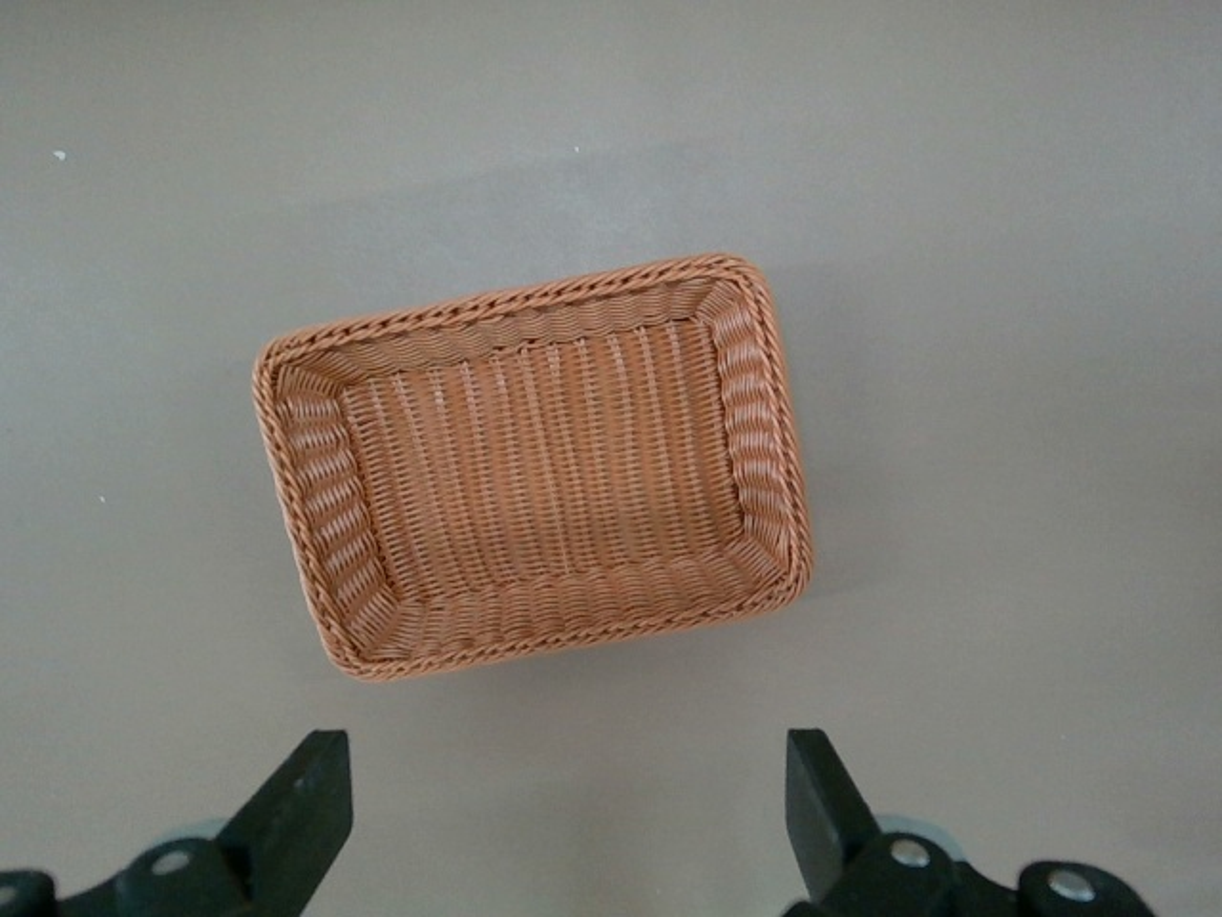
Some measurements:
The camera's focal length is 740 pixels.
Does the brown basket at (548, 467) measure less than 130 millimetres from side to side?
a: No
b: Yes
a
What is the maximum extent of the brown basket at (548, 467)?
a: 339 millimetres
b: 571 millimetres
a
Quick one: depth of the brown basket at (548, 467)?
a: 934 millimetres
b: 183 millimetres
c: 542 millimetres
d: 315 millimetres
c
